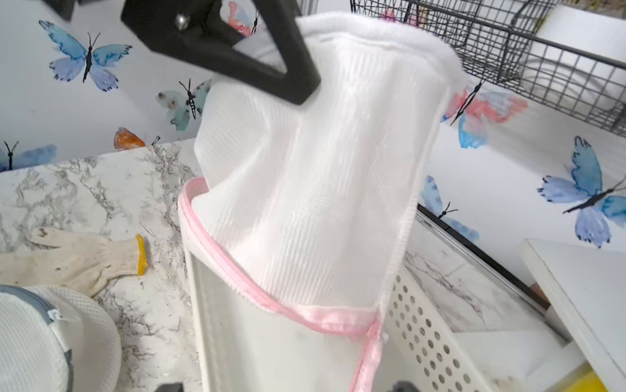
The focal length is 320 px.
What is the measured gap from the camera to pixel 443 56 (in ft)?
0.500

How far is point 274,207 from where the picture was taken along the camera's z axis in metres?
0.166

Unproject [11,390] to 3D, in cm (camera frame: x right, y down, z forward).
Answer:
(-24.3, 14.6, 22.5)

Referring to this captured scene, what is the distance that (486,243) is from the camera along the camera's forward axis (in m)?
0.601

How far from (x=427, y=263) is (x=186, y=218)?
0.453 meters

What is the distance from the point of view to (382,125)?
158 millimetres

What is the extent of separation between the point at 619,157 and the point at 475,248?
230mm

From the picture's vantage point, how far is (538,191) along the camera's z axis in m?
0.526

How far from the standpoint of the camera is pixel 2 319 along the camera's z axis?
230mm

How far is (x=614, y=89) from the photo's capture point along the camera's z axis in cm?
30.0

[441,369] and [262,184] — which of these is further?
[441,369]

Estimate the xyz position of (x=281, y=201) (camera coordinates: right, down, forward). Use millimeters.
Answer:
(-16, 3, 164)

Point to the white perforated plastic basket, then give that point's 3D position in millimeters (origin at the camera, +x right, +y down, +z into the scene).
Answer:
(453, 357), at (139, 152, 333)

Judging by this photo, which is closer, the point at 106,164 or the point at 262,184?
the point at 262,184

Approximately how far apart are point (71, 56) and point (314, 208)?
62.4cm

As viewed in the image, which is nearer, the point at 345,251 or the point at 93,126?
the point at 345,251

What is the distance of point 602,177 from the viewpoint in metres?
0.469

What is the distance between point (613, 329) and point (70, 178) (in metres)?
0.706
